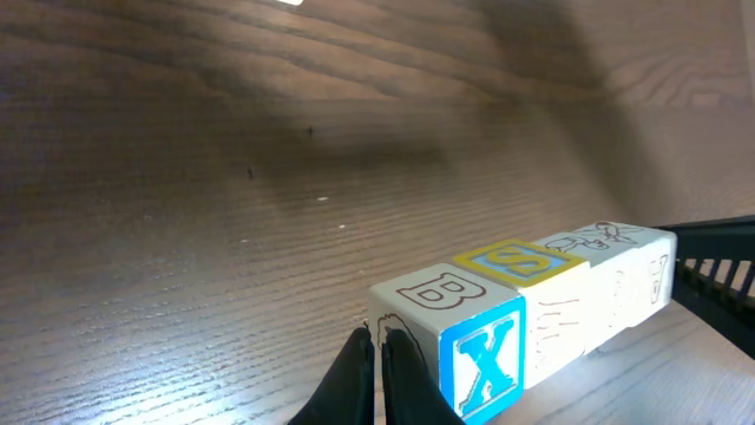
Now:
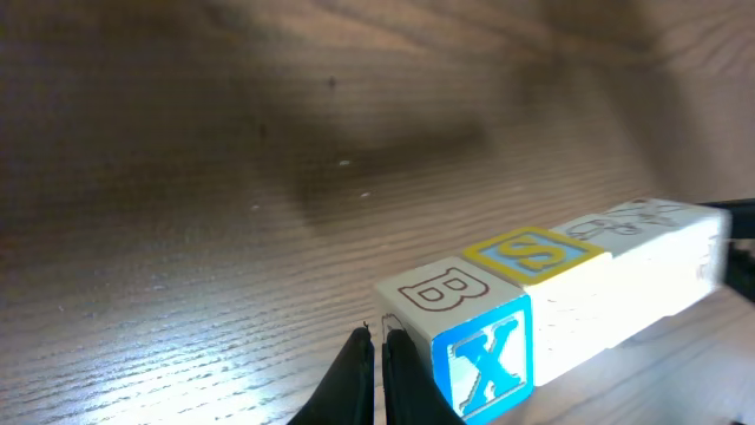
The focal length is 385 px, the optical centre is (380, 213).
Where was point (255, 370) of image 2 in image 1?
[245, 387]
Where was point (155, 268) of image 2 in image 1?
[156, 297]
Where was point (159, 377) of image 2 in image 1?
[159, 395]
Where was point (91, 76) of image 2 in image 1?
[103, 133]
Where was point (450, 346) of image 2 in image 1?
moved
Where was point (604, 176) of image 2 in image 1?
[563, 201]
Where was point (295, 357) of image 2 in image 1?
[281, 374]
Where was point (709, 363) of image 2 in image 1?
[675, 372]
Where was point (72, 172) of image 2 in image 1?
[86, 216]
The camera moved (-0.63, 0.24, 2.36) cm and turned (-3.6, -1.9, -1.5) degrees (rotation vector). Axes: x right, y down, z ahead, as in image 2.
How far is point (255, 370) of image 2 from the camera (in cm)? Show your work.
In image 1: (245, 387)
Lens distortion: small
Without the rotation = (245, 387) rotated by (3.6, 1.9, 1.5) degrees = (258, 354)
Parallax in y = 354 - 370 = -16 px
Pixels from centre = 354 - 213 = 141 px
Depth = (focal length · move down - pixels from centre · move ahead) / parallax = (385 · 0.24 - 141 · 2.36) / (-16) = (92.4 - 332.76) / (-16) = -240.36 / (-16) = 15.0 cm
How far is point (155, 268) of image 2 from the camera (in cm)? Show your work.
In image 1: (156, 297)
Lens distortion: small
Without the rotation = (156, 297) rotated by (3.6, 1.9, 1.5) degrees = (173, 265)
Parallax in x = 173 - 155 = 18 px
Pixels from centre = 173 - 380 = -207 px
Depth = (focal length · move right - pixels from centre · move ahead) / parallax = (385 · (-0.63) - (-207) · 2.36) / 18 = (-242.55 - (-488.52)) / 18 = 245.97 / 18 = 13.7 cm
